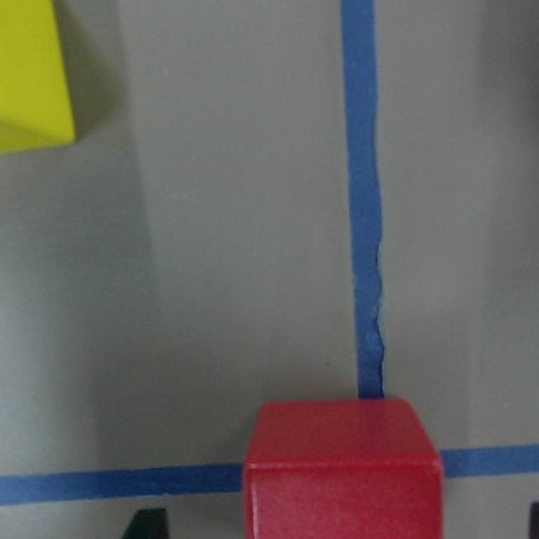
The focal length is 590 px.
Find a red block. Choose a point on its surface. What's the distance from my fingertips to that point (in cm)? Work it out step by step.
Where the fingertips would meet: at (344, 518), depth ≈ 16.0 cm
Red block: at (343, 476), depth ≈ 14.4 cm
Ahead = object depth - fingertip depth = 14.4 - 16.0 = -1.6 cm
Right of the fingertips ≈ -0.1 cm
Down from the fingertips ≈ -1.6 cm
Straight-line distance = sqrt(ahead^2 + right^2 + down^2) = sqrt((-1.6)^2 + (-0.1)^2 + (-1.6)^2) = 2.3 cm
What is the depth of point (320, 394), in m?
0.19
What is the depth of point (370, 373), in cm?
19.0
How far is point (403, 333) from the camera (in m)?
0.19
